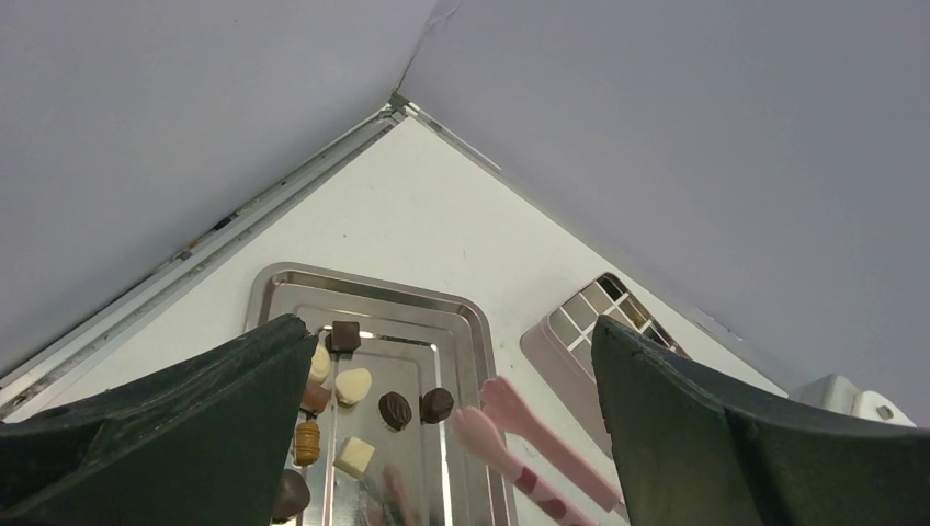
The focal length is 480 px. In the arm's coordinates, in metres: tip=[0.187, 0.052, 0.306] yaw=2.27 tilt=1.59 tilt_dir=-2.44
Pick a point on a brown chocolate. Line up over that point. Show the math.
Brown chocolate: pixel (292, 499)
Where the gripper would land: (272, 521)
Gap right in the picture ~ 0.007 m
Gap up in the picture ~ 0.012 m
Picture right, in the arm's axes = (cos(yaw), sin(yaw)) = (cos(2.27), sin(2.27)) = (-0.644, 0.765)
Picture up, in the arm's axes = (-sin(yaw), cos(yaw)) = (-0.765, -0.644)
Move = gap right * picture right + gap up * picture up = 0.007 * (-0.644, 0.765) + 0.012 * (-0.765, -0.644) = (-0.014, -0.002) m
New position = tip + move = (0.187, 0.052) + (-0.014, -0.002) = (0.173, 0.050) m
Length of the move = sqrt((-0.014)**2 + (-0.002)**2) = 0.014 m
Lined up to begin with (within 0.02 m)? 0.014 < 0.02, so yes
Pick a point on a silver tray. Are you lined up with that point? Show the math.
Silver tray: pixel (428, 487)
Where the gripper would land: (272, 521)
Gap right in the picture ~ 0.126 m
Gap up in the picture ~ 0.042 m
Picture right, in the arm's axes = (cos(yaw), sin(yaw)) = (cos(2.27), sin(2.27)) = (-0.644, 0.765)
Picture up, in the arm's axes = (-sin(yaw), cos(yaw)) = (-0.765, -0.644)
Move = gap right * picture right + gap up * picture up = 0.126 * (-0.644, 0.765) + 0.042 * (-0.765, -0.644) = (-0.113, 0.069) m
New position = tip + move = (0.187, 0.052) + (-0.113, 0.069) = (0.074, 0.121) m
Length of the move = sqrt((-0.113)**2 + 0.069**2) = 0.132 m
Lined up (within 0.02 m)? 0.132 >= 0.02, so no
